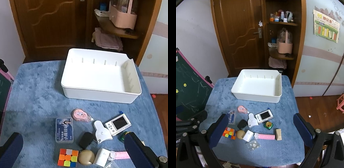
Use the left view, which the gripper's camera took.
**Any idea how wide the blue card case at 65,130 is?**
Around 5.8 cm

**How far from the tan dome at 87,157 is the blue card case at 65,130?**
Around 11.2 cm

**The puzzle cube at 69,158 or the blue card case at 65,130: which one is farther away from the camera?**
The blue card case

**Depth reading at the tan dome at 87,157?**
Around 35.0 cm

